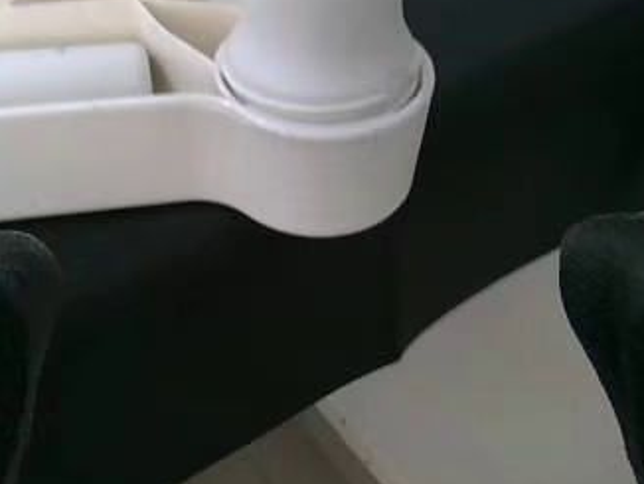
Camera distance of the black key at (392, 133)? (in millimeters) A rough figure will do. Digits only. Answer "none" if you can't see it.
none

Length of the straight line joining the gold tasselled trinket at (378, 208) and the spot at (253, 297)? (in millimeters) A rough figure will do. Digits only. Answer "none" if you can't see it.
none

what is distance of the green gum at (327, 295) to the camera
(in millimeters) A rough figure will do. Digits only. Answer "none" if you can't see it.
none

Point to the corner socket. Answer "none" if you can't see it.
(321, 151)

